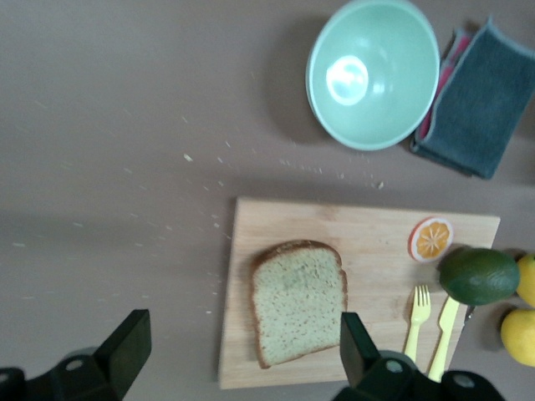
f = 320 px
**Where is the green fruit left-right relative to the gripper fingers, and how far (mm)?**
About 240mm right, I think.

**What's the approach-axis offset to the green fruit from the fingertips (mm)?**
About 179mm along the axis.

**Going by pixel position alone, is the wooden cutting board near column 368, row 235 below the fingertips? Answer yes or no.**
No.

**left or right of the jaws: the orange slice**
Easy: right.

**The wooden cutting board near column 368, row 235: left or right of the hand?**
Should be right.

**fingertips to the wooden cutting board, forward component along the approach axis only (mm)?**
The wooden cutting board is 201mm ahead.

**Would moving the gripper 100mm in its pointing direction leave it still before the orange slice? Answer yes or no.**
Yes

